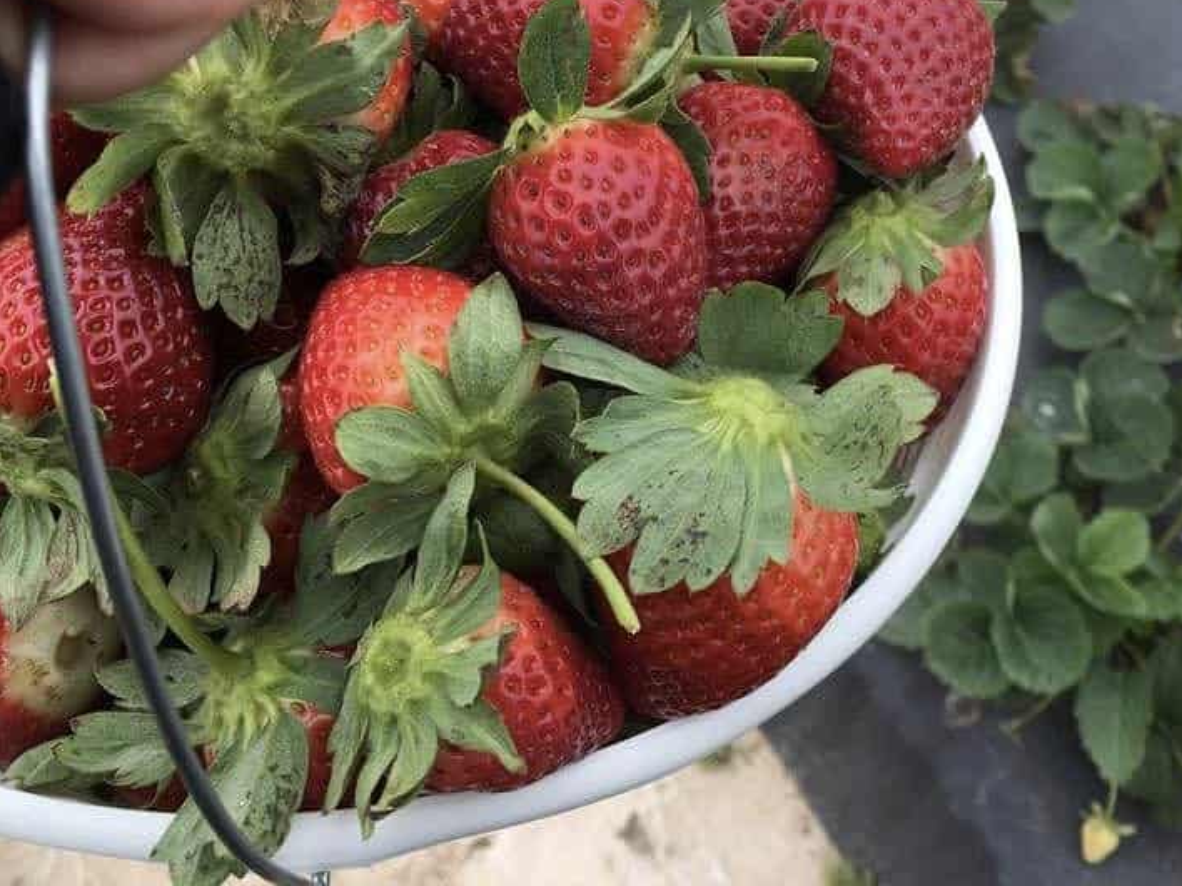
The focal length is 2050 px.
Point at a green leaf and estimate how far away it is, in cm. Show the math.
Location: (237, 256)
Opposite edges: (237, 181), (242, 329)
Size in pixels = √((242 − 237)² + (329 − 181)²) = 148 px
True size ≈ 1.8 cm
Distance = focal length × true size / size in pixels = 2050 × 1.8 / 148 = 24.9 cm
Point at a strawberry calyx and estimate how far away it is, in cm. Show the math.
Location: (732, 441)
Opposite edges: (575, 494), (919, 381)
Size in pixels = √((919 − 575)² + (494 − 381)²) = 362 px
True size ≈ 4.3 cm
Distance = focal length × true size / size in pixels = 2050 × 4.3 / 362 = 24.4 cm
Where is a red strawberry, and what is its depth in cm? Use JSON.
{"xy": [112, 334], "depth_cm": 24.6}
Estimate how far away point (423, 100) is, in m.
0.27
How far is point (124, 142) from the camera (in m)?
0.24
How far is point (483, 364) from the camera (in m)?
0.24
